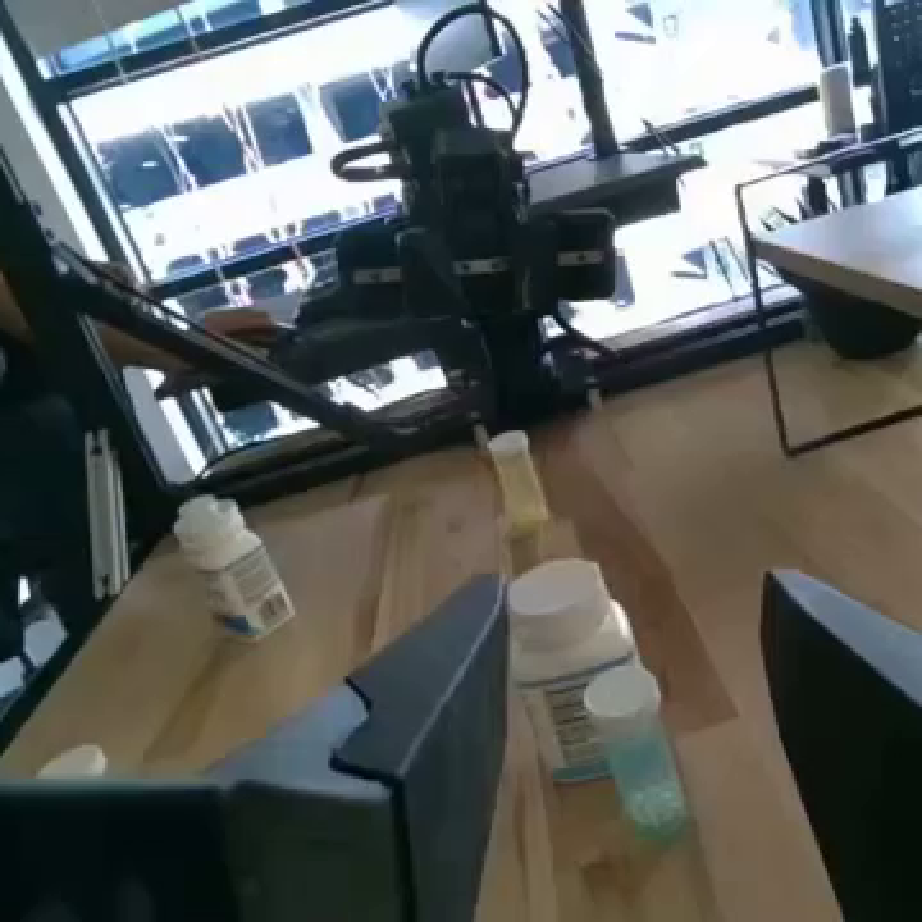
**Question:** Is a leftward move in the image the correct choice for getting from the white cap near column 562, row 592 to the white labelled bottle near column 226, row 551?
**Answer:** yes

**Question:** Towing the white cap near column 562, row 592 and the white labelled bottle near column 226, row 551 away from the lens together, is the white cap near column 562, row 592 the trailing one?
**Answer:** yes

**Question:** If the camera may only move in a straight line, which of the white cap near column 562, row 592 or the white labelled bottle near column 226, row 551 is the longer trip to bump?
**Answer:** the white labelled bottle

**Question:** Going to the white cap near column 562, row 592 after the white labelled bottle near column 226, row 551, would the gripper head left or right?
**Answer:** right

